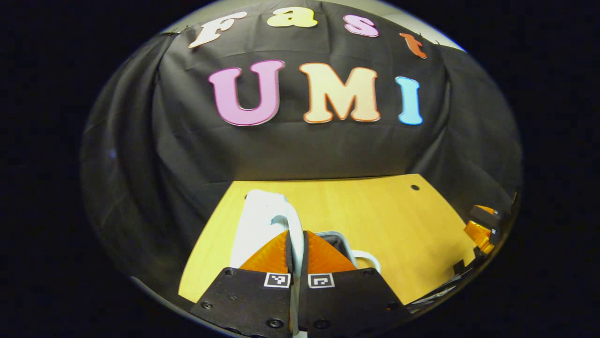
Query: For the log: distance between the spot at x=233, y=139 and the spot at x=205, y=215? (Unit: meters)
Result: They're about 0.591 meters apart.
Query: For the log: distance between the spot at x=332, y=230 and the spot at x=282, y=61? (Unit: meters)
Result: They're about 0.659 meters apart.
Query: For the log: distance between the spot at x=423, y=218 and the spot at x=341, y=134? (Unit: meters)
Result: They're about 0.497 meters apart.
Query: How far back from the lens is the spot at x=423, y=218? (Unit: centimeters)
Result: Looks like 37.2 centimeters.
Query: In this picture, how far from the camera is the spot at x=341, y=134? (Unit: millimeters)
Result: Looks like 581 millimeters.
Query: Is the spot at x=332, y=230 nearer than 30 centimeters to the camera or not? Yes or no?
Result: No
